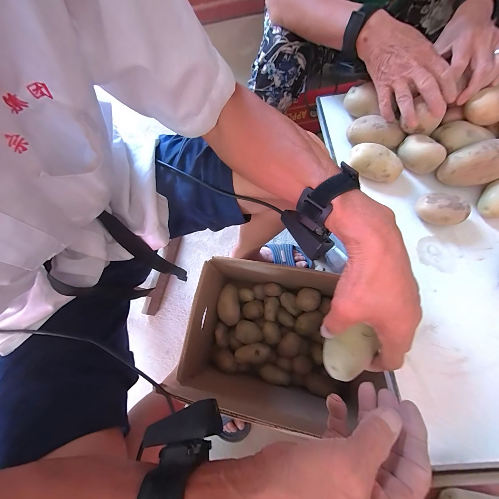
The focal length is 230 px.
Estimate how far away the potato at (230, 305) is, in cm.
64.3
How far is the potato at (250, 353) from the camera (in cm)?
61.0
